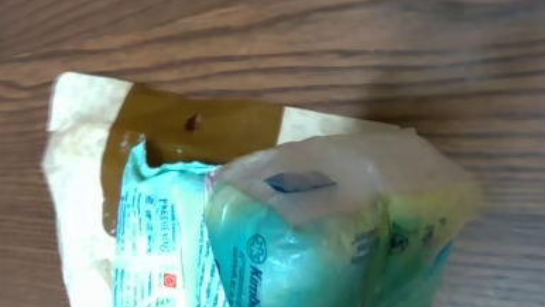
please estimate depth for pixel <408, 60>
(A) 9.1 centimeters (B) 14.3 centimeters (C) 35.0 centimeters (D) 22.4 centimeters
B
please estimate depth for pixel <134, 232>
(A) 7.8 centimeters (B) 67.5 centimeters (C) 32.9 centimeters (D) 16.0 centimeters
D
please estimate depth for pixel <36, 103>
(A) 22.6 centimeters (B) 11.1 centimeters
A
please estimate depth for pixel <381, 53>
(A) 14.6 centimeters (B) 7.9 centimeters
A
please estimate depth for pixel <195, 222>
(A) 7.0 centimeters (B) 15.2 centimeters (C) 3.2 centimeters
B
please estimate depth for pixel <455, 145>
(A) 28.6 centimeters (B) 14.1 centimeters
B
